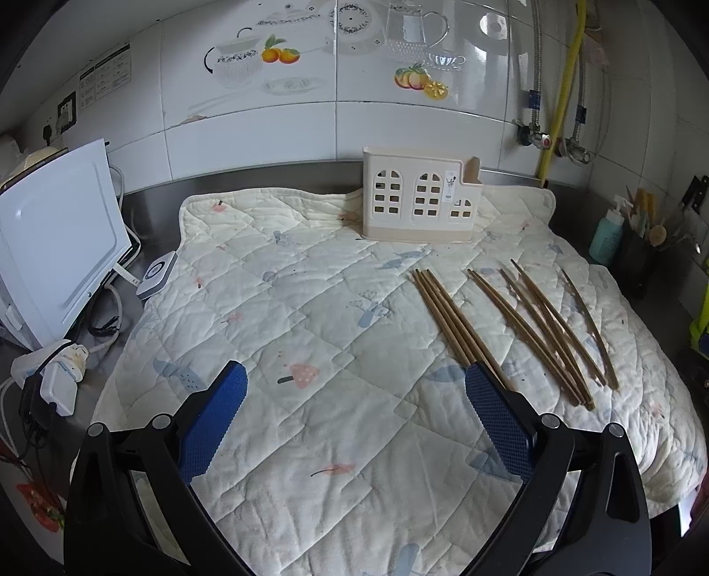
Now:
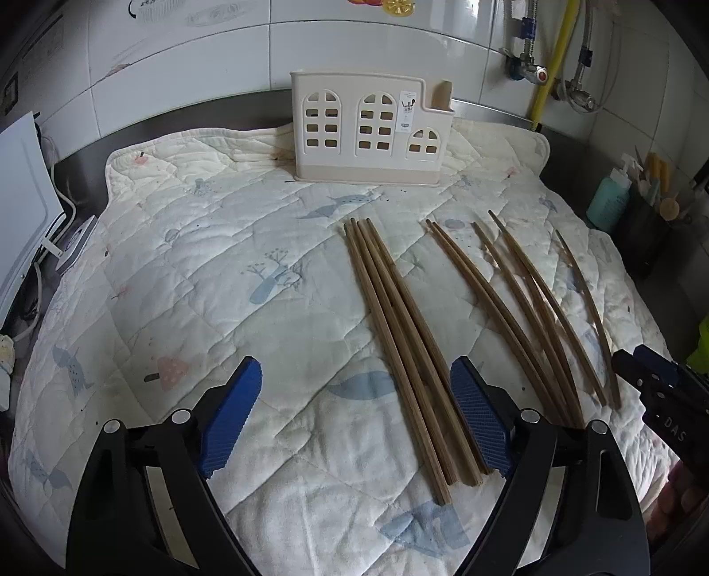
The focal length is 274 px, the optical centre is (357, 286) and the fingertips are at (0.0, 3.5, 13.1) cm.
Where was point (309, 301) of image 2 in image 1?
[400, 325]
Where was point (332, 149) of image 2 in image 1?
[394, 215]
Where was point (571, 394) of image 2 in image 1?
[579, 378]
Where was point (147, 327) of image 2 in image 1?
[271, 344]
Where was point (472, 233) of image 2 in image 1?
[500, 277]
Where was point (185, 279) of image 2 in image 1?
[296, 310]
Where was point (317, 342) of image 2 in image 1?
[413, 350]
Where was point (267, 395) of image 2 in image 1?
[386, 384]
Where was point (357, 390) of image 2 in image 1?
[443, 376]
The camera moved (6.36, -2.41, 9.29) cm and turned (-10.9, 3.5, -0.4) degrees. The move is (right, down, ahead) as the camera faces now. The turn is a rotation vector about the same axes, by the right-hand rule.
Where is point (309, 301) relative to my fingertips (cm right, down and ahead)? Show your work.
Same point in image 1: (400, 325)
Lens distortion: small
Corrected for the turn = (400, 325) rotated by (10.9, -3.5, 0.4) degrees = (383, 273)
Shift in x = 383 - 309 = 74 px
Pixels from centre = 383 - 357 = 26 px
Depth = (focal length × move right - pixels from centre × move ahead) / shift = (274 × 6.36 - 26 × 9.29) / 74 = (1742.64 - 241.54) / 74 = 1501.1 / 74 = 20.3 cm
Right of the camera = (x - centre x) × depth / focal length = (309 - 357) × 20.3 / 274 = -3.6 cm
Down from the camera = (y - centre y) × depth / focal length = (301 - 286) × 20.3 / 274 = 1.1 cm
From the fingertips = (right, down, depth) - fingertips = (-3.6, 1.1, 20.3) - (0.0, 3.5, 13.1) = (-3.6, -2.4, 7.2) cm
Would closing now pinch that exact spot? no
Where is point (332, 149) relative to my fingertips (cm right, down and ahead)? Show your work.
Same point in image 1: (394, 215)
Lens distortion: too large to triangulate
Estimated depth ≈ 29.4 cm
Right of the camera ≈ -3.0 cm
Down from the camera ≈ -16.2 cm
From the fingertips = (right, down, depth) - fingertips = (-3.0, -16.2, 29.4) - (0.0, 3.5, 13.1) = (-3.0, -19.7, 16.3) cm
Would closing now pinch that exact spot? no
